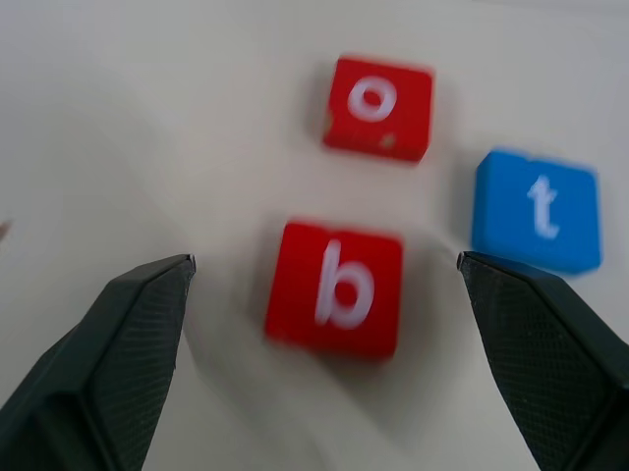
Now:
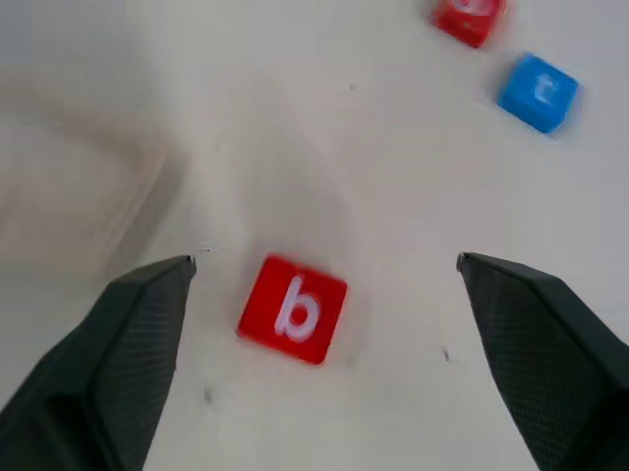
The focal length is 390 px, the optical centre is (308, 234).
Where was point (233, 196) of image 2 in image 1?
out of view
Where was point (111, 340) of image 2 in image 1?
on the gripper
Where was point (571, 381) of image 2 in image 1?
on the gripper
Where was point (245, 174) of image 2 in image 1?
out of view
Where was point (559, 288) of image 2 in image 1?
on the gripper
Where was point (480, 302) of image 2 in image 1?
on the gripper
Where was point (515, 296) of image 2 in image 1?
on the gripper
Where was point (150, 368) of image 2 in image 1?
on the gripper
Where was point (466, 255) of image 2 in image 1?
on the gripper
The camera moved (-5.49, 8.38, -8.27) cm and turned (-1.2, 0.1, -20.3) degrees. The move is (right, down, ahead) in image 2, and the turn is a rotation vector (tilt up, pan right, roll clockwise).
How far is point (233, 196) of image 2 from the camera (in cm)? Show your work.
Same point in image 1: out of view, so can't triangulate
Estimated depth ≈ 17.4 cm
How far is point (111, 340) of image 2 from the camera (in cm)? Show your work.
Same point in image 1: it moves with the camera, so can't triangulate
Estimated depth ≈ 6.2 cm
